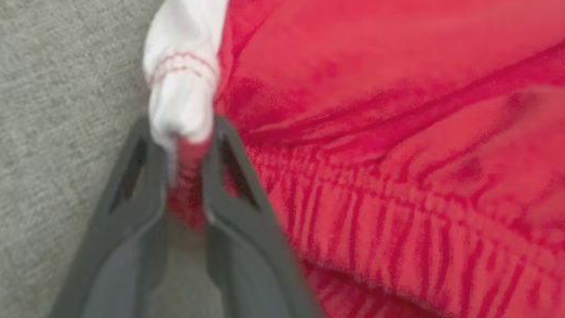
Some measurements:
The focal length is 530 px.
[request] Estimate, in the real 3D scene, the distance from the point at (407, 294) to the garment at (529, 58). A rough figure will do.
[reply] 7 cm
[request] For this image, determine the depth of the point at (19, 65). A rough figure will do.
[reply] 10 cm
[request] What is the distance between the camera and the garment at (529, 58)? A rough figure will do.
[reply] 14 cm
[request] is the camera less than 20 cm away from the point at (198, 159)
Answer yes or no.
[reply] Yes
